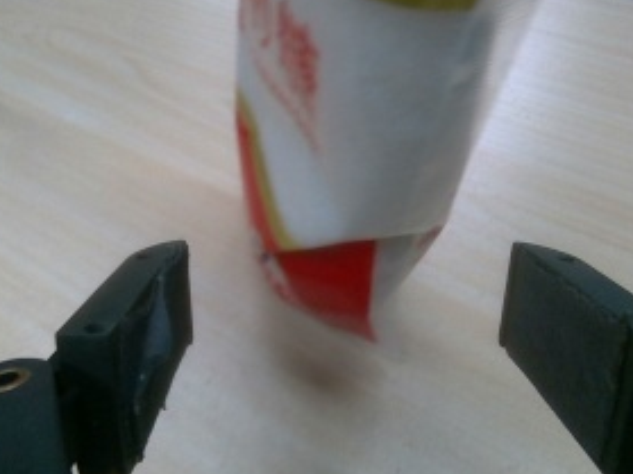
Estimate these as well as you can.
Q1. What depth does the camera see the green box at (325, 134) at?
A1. not in view

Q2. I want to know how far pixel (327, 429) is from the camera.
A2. 15.8cm

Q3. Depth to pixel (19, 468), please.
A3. 4.9cm

